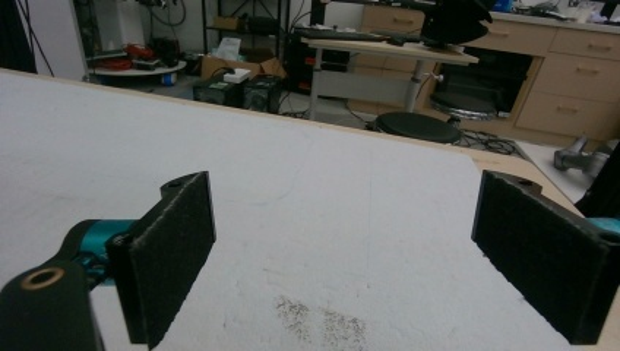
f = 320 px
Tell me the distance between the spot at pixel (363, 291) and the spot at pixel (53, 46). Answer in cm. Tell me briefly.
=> Straight line: 247 centimeters.
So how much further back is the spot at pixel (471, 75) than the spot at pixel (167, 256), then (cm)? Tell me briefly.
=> Roughly 245 centimeters.
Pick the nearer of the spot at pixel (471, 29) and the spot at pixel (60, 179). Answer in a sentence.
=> The spot at pixel (60, 179) is the nearer one.
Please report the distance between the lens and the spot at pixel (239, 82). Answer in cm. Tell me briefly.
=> Close to 171 centimeters.
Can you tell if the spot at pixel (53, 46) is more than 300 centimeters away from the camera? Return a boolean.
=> False
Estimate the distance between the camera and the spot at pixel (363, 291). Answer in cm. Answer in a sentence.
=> The spot at pixel (363, 291) sits about 19 centimeters away.
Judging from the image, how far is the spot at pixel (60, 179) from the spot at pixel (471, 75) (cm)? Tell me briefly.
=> Looks like 283 centimeters.
